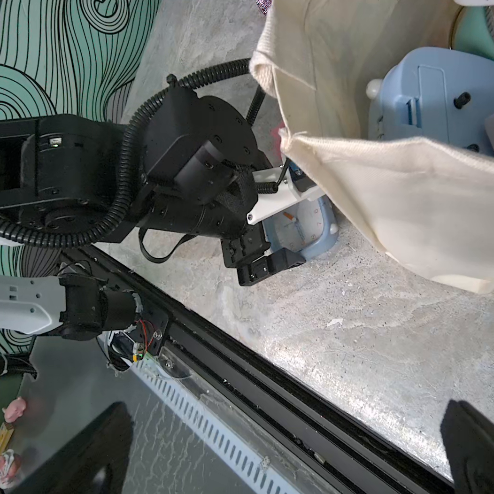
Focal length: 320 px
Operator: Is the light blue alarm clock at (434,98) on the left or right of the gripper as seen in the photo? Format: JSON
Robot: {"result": "right"}
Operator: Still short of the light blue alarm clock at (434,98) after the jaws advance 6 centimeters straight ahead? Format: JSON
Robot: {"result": true}
